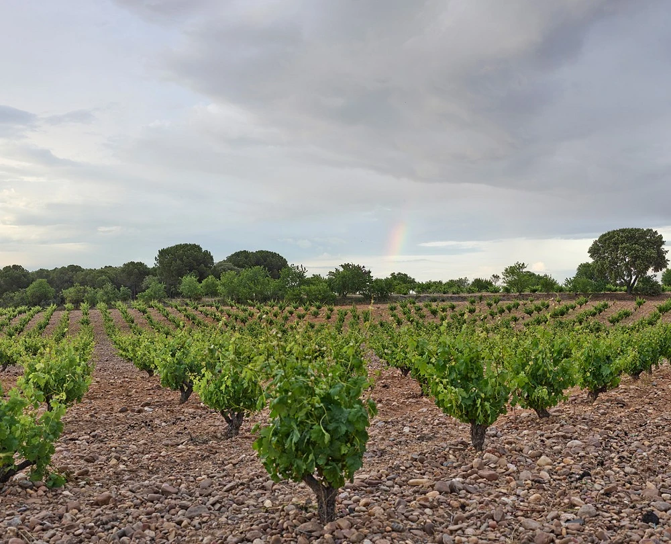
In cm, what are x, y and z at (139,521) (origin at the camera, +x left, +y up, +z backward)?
(224, -286, -570)

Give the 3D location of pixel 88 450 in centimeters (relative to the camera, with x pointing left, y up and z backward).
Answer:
(426, -308, -855)

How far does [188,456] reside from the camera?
8.41 metres

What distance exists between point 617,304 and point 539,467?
4386cm

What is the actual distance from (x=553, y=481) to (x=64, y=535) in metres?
5.92

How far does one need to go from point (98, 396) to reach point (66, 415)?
2.88 m

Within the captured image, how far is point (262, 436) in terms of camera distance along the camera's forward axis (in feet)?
16.3

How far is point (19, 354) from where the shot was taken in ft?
60.7

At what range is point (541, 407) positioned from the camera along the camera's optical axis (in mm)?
9430

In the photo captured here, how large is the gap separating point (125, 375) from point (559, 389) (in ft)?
52.5

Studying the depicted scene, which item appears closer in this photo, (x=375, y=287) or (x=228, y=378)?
(x=228, y=378)

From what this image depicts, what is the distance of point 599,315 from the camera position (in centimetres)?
4072

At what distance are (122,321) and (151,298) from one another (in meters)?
27.0

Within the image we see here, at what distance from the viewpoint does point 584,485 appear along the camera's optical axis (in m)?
6.43

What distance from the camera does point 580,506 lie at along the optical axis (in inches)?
232

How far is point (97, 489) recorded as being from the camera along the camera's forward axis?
6812 mm

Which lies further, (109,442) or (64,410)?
(109,442)

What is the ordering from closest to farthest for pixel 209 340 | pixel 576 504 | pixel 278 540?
1. pixel 278 540
2. pixel 576 504
3. pixel 209 340

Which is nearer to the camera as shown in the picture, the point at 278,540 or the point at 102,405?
the point at 278,540

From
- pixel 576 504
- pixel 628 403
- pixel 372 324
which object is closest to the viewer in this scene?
pixel 576 504

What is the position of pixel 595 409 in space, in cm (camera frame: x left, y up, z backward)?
(-546, -288, -1044)

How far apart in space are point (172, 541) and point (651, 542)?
4889 millimetres

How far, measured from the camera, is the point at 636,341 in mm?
14289
